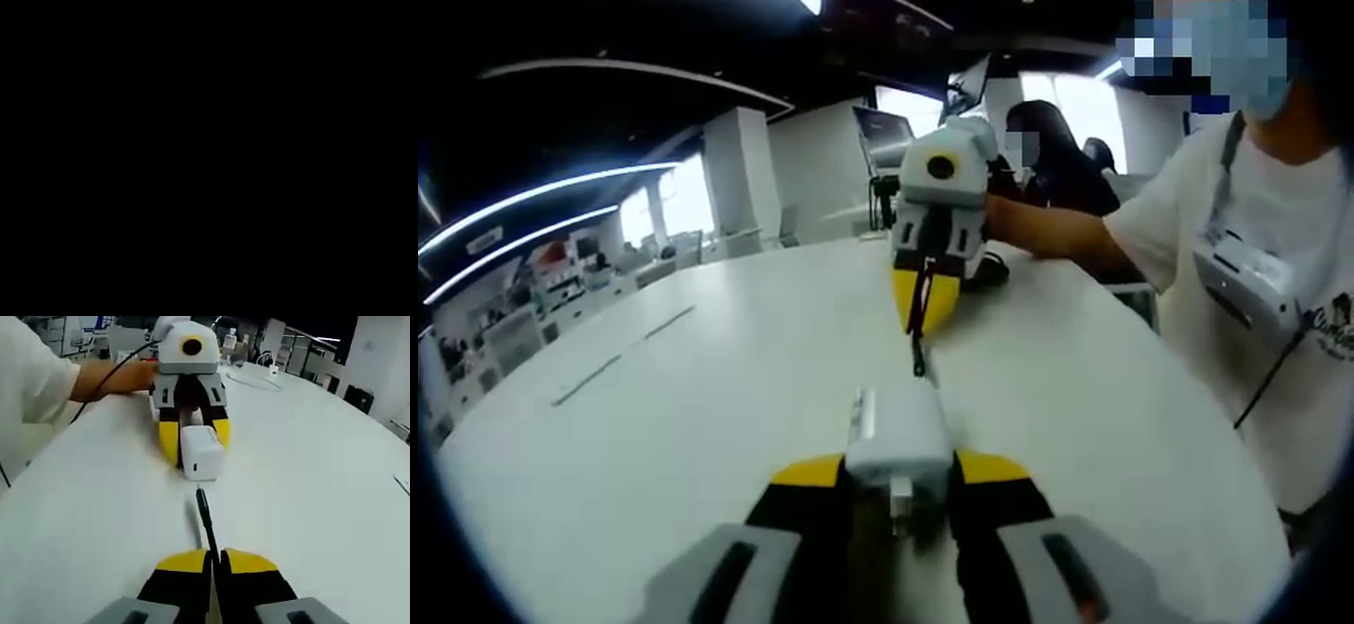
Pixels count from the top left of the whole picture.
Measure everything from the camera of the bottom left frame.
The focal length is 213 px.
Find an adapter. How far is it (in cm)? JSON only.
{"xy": [202, 454], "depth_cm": 18.6}
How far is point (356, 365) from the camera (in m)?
2.512
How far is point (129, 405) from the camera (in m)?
0.328
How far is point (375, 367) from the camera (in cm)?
213.1
